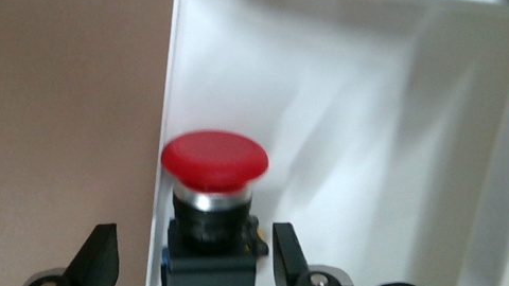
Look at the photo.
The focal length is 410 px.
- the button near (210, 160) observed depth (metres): 0.132
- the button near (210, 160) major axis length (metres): 0.036
